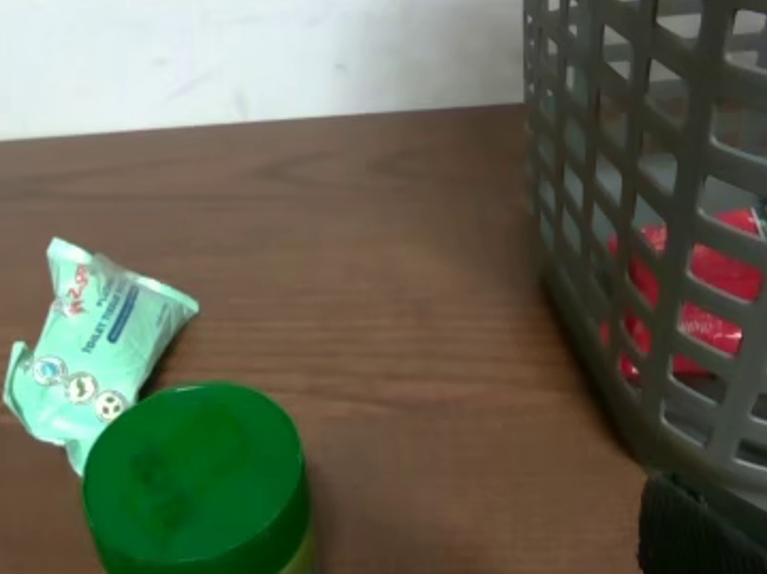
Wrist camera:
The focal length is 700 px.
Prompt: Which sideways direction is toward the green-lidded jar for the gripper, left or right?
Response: Left

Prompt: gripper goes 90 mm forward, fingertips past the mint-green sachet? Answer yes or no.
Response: No

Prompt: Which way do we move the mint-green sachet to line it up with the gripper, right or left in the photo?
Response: Right

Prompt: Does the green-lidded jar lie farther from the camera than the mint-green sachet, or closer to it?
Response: Closer

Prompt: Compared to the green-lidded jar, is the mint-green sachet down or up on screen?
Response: Up

